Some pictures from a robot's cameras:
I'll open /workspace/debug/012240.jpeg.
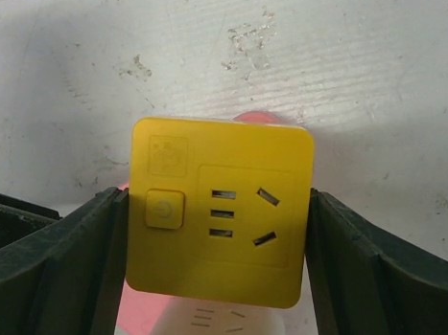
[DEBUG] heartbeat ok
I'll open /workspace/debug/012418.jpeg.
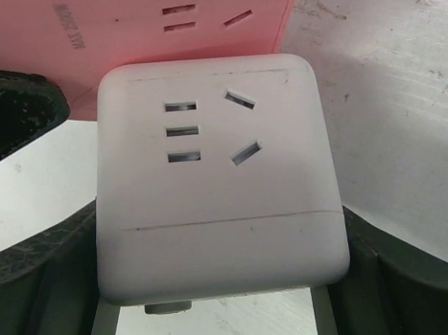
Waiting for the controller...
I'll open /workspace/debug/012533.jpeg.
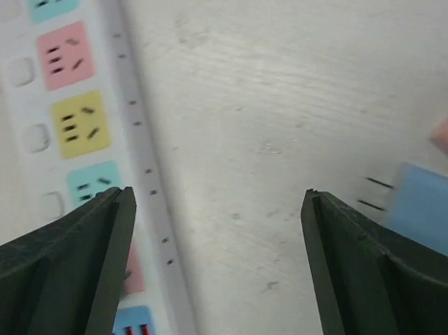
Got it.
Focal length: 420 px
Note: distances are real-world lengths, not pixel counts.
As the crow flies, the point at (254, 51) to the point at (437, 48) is 10 centimeters.
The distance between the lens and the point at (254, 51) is 24 centimeters.
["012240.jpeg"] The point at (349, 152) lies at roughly 21 centimeters from the camera.
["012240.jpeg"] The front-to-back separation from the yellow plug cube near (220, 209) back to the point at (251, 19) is 8 centimeters.
